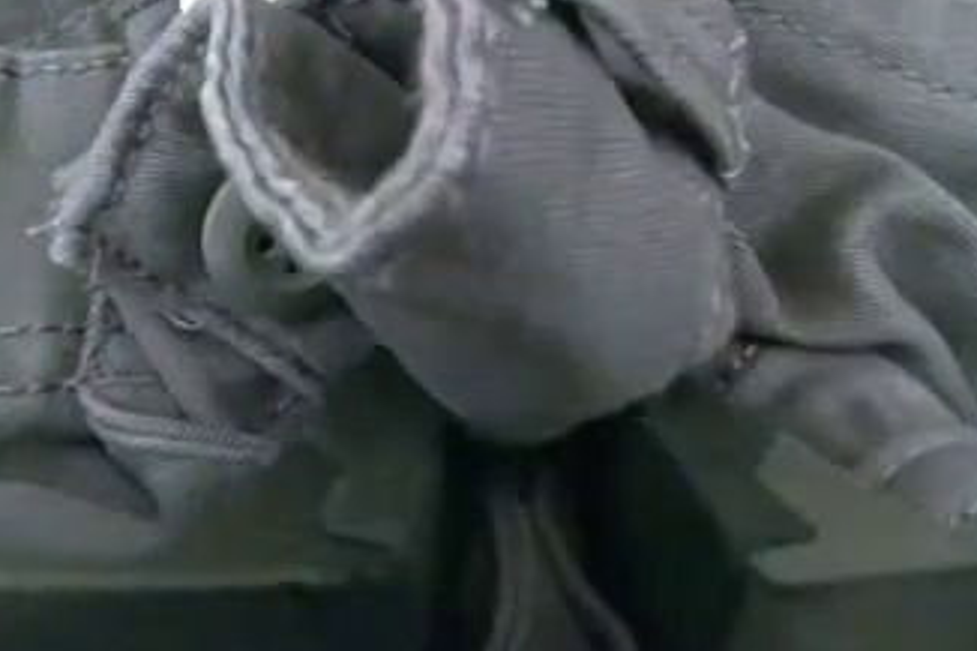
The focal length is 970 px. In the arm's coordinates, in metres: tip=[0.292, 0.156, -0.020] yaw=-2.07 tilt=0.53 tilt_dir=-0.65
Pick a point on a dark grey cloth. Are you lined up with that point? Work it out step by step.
Dark grey cloth: pixel (484, 220)
Where the gripper would land: (513, 352)
Gap right in the picture ~ -0.009 m
Gap up in the picture ~ 0.010 m
Picture right, in the arm's axes = (cos(yaw), sin(yaw)) = (cos(-2.07), sin(-2.07)) = (-0.479, -0.878)
Picture up, in the arm's axes = (-sin(yaw), cos(yaw)) = (0.878, -0.479)
Move = gap right * picture right + gap up * picture up = -0.009 * (-0.479, -0.878) + 0.010 * (0.878, -0.479) = (0.013, 0.003) m
Goal = tip + move = (0.292, 0.156) + (0.013, 0.003) = (0.305, 0.159) m
Distance to move = sqrt(0.013**2 + 0.003**2) = 0.013 m
Lined up (within 0.02 m)? 0.013 < 0.02, so yes
